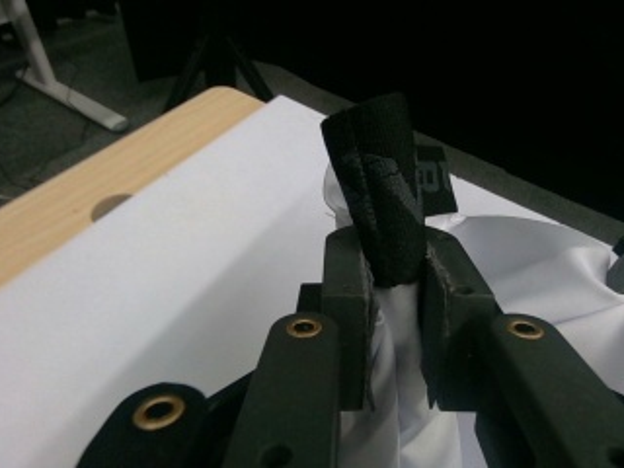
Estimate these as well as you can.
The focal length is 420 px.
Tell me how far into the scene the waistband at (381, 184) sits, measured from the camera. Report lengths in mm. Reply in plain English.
The waistband at (381, 184) has a depth from the camera of 89 millimeters.
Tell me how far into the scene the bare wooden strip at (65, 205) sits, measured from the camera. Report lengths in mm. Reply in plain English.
The bare wooden strip at (65, 205) has a depth from the camera of 405 millimeters.
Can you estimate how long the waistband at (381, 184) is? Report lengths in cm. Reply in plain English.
Physically, the waistband at (381, 184) is about 3.9 centimeters in length.
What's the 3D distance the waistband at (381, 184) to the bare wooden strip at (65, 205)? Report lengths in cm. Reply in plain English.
The distance of the waistband at (381, 184) from the bare wooden strip at (65, 205) is about 42.3 centimeters.
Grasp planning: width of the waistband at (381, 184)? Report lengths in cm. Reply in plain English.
For the waistband at (381, 184), the width is 1.6 centimeters.
